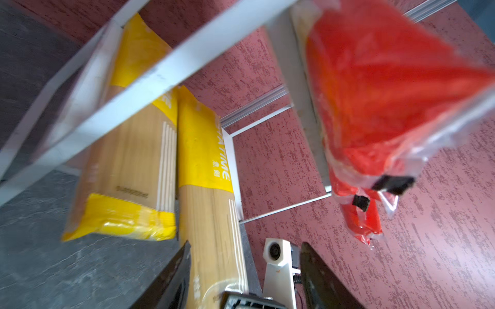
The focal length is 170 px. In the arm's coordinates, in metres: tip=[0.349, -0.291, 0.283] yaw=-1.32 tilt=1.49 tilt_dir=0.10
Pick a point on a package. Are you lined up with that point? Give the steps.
Package: at (208, 220)
Spot straight below the gripper: (246, 251)
Error right in the image ≈ 0.048 m, after correcting for the viewing angle (in raw pixels, the point is left of the landing spot)
Error up in the image ≈ 0.069 m
Image right, in the arm's axes = (cos(yaw), sin(yaw)) = (cos(-1.32), sin(-1.32)) = (0.248, -0.969)
Image up, in the arm's axes = (-sin(yaw), cos(yaw)) = (0.969, 0.248)
Move = error right · image right + error up · image up = 0.048 · (0.248, -0.969) + 0.069 · (0.969, 0.248) = (0.079, -0.029) m
Target = tip + move = (0.349, -0.291) + (0.079, -0.029) = (0.428, -0.320) m
Length of the move = √(0.079² + (-0.029)²) = 0.084 m
Lined up (within 0.02 m)? 0.084 ≥ 0.02, so no
